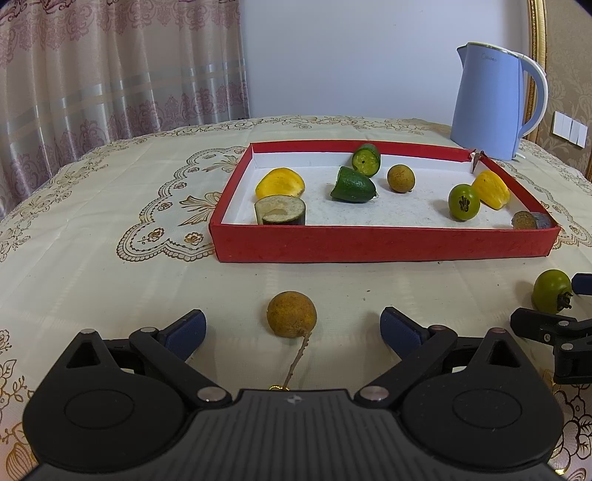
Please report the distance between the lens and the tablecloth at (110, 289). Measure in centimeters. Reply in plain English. From the lens, the tablecloth at (110, 289) is about 17.9 centimeters away.
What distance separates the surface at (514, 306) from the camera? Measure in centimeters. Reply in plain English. The distance from the camera to the surface at (514, 306) is 15.1 centimeters.
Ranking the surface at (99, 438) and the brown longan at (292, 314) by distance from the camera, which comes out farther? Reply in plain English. Between the surface at (99, 438) and the brown longan at (292, 314), the more distant from the lens is the brown longan at (292, 314).
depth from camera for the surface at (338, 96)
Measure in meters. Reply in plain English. From the viewpoint of this photo, the surface at (338, 96) is 1.105 meters away.
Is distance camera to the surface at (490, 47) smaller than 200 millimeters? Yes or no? No.
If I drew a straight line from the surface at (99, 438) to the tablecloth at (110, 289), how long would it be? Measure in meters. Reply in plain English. The 3D distance between the surface at (99, 438) and the tablecloth at (110, 289) comes to 0.176 meters.
